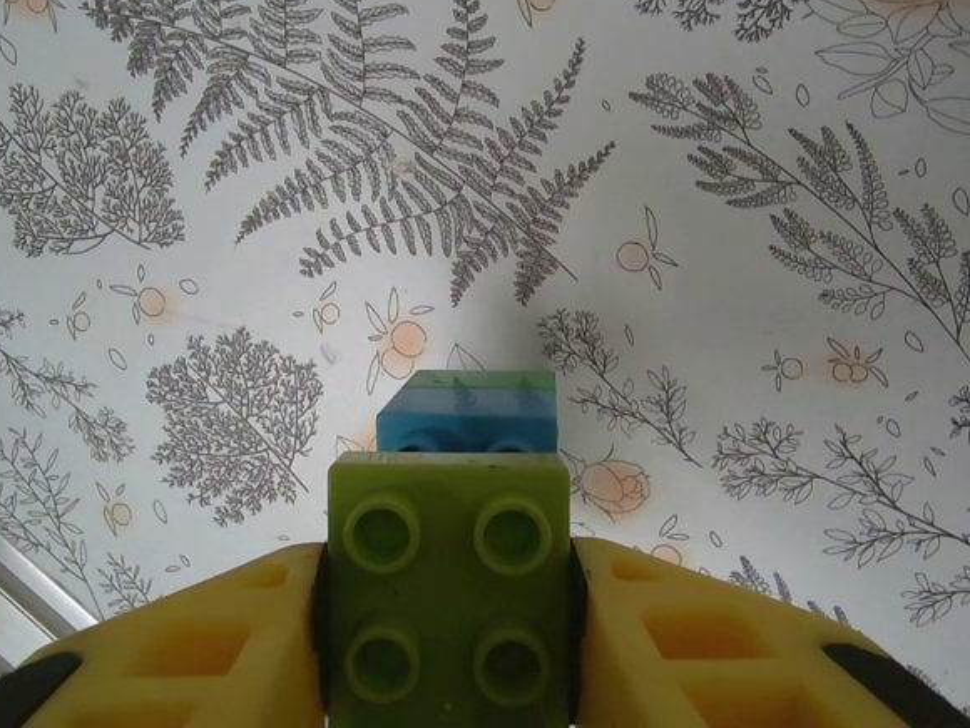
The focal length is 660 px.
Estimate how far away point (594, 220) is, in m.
0.178
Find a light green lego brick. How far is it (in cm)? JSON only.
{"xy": [447, 544], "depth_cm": 8.4}
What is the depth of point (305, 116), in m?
0.186
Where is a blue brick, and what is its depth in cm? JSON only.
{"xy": [462, 414], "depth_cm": 11.3}
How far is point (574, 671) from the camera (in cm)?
8.0
